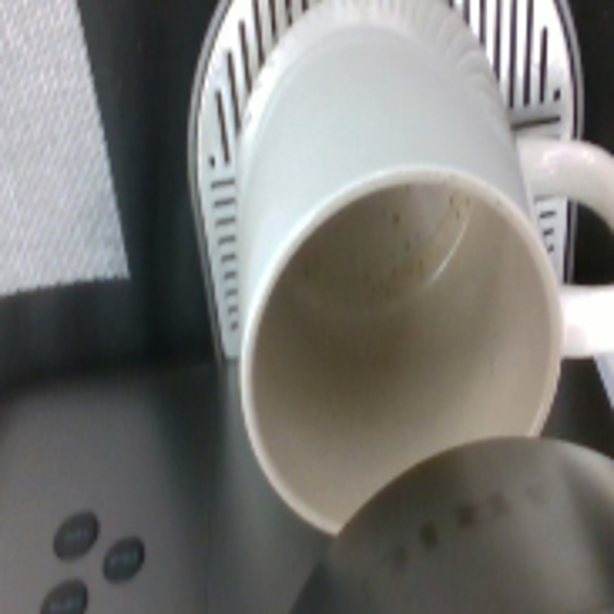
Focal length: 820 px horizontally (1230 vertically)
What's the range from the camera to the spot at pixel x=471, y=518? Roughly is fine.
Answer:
around 13 centimetres
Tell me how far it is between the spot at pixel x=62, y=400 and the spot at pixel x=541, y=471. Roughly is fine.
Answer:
around 25 centimetres
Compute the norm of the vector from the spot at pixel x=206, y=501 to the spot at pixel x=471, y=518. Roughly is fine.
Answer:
around 18 centimetres
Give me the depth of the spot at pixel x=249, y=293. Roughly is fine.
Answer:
around 24 centimetres
